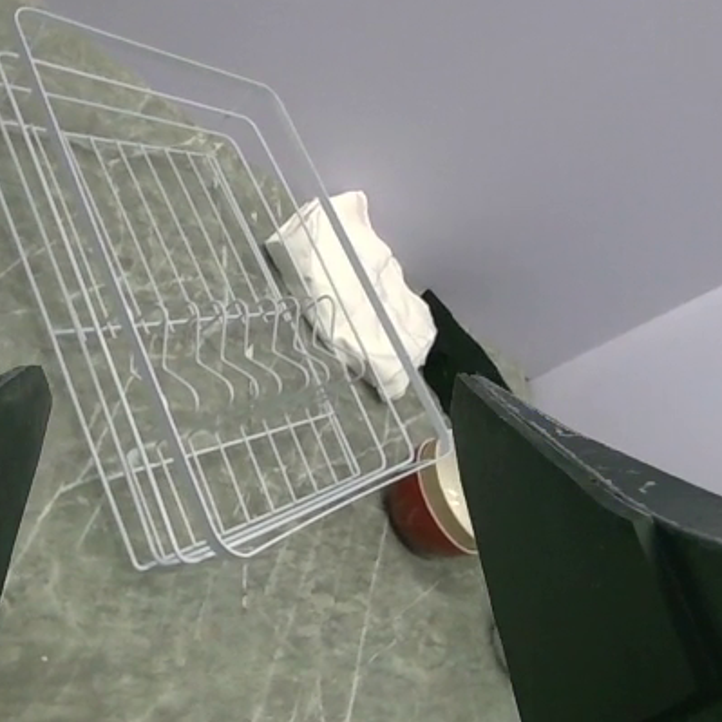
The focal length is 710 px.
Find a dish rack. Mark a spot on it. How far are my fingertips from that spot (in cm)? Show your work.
Where the fingertips would meet: at (247, 387), depth ~ 14.9 cm
Dish rack: at (147, 167), depth ~ 70.6 cm
Ahead = object depth - fingertip depth = 70.6 - 14.9 = 55.7 cm
Right of the fingertips ~ -12.2 cm
Down from the fingertips ~ -15.3 cm
Straight-line distance = sqrt(ahead**2 + right**2 + down**2) = sqrt(55.7**2 + (-12.2)**2 + (-15.3)**2) = 59.0 cm
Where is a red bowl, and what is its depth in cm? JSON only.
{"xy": [426, 502], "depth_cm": 64.8}
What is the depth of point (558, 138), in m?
0.842
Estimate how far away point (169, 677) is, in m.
0.449
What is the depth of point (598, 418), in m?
1.066
